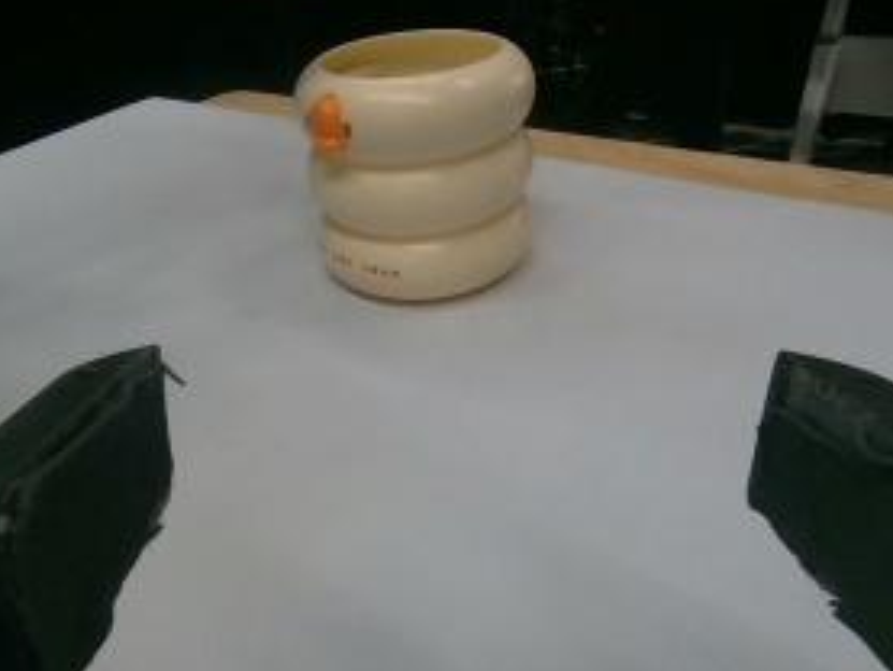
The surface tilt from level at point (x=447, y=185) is 77 degrees.
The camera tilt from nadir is 55 degrees.
